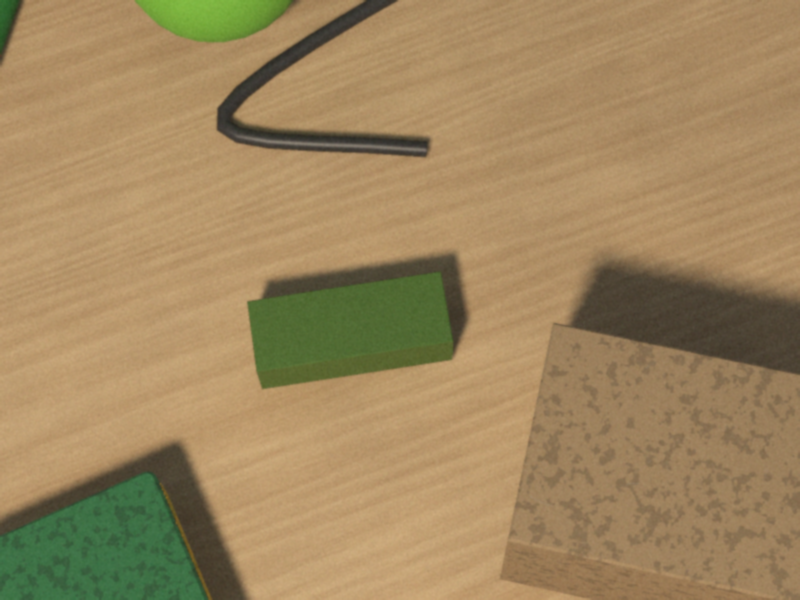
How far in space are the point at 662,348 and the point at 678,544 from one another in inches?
2.38

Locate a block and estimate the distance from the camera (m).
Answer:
(350,330), 0.578 m

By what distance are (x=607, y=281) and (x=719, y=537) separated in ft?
0.41

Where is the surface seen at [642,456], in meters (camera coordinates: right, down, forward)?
(0.073, 0.047, 0.516)

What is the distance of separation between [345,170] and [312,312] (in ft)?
0.21

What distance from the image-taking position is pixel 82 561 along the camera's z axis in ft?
1.80

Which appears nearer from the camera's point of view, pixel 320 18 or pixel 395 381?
pixel 395 381

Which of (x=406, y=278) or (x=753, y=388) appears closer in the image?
(x=753, y=388)

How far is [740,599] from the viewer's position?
1.684 ft

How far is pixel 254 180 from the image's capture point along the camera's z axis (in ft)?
2.03

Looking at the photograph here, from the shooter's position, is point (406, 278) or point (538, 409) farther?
point (406, 278)

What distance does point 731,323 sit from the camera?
1.965 feet

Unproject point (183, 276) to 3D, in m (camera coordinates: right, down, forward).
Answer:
(-0.076, -0.008, 0.608)

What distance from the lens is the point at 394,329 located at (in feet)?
1.90

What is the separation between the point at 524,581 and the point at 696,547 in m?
0.08

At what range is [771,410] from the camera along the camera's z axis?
1.707ft

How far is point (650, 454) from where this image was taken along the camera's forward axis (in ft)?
1.70

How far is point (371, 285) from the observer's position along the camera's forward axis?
0.58m
